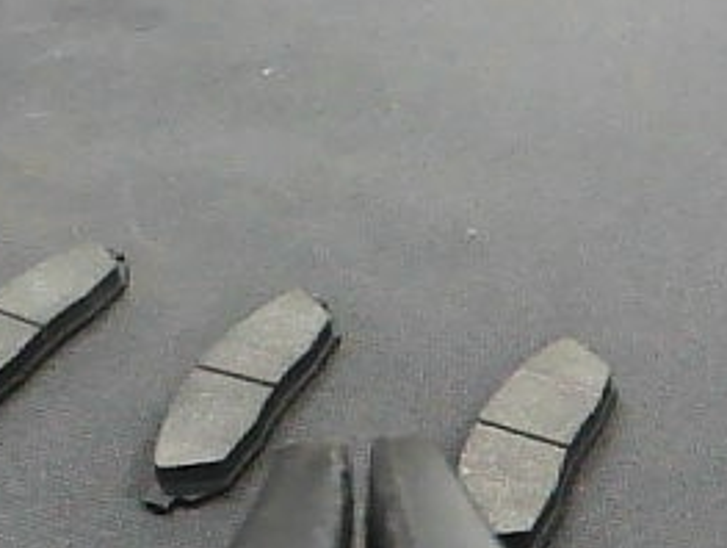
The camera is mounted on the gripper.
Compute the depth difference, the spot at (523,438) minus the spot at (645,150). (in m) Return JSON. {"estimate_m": -0.167}
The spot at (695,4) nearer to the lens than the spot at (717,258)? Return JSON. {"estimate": false}
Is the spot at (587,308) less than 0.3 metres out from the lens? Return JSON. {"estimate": false}
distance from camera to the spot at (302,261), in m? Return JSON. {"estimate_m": 0.565}
